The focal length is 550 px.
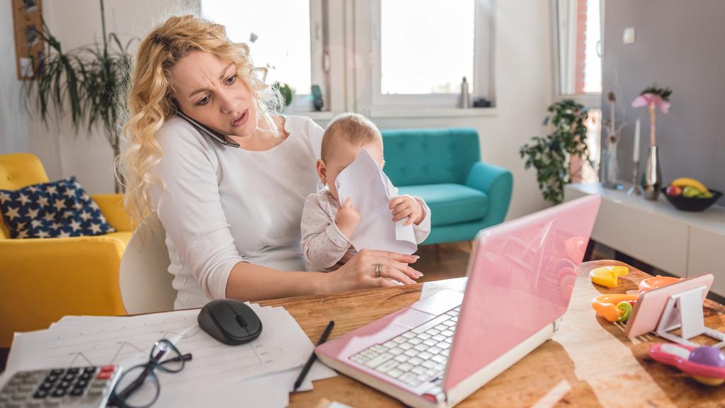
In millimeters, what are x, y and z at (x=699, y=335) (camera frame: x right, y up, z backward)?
(494, -192, -805)

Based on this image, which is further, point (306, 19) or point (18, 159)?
point (306, 19)

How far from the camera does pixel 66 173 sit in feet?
13.0

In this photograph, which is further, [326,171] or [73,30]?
[73,30]

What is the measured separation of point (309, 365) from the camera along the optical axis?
710 mm

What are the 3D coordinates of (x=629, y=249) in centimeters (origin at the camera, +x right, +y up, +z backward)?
(141, -24, -290)

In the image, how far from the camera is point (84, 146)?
12.9 ft

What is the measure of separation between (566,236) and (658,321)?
25 cm

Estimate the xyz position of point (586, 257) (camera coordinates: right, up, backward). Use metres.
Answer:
(1.48, -0.35, -3.64)

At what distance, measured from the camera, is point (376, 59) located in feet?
14.4

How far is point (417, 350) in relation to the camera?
714 millimetres

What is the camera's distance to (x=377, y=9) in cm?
432

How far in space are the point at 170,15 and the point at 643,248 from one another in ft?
8.18

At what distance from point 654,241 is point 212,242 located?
2.34 m

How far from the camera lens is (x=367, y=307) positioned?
0.92 meters

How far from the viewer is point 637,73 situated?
127 inches

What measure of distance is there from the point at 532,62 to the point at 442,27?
2.71ft

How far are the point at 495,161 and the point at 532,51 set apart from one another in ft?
3.17

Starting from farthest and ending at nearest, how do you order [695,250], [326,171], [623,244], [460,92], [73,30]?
[460,92], [73,30], [623,244], [695,250], [326,171]

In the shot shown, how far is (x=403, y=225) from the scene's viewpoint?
3.88 ft

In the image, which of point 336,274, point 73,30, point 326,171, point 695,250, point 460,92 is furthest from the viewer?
point 460,92

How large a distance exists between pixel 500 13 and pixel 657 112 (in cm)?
187

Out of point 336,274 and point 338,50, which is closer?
point 336,274
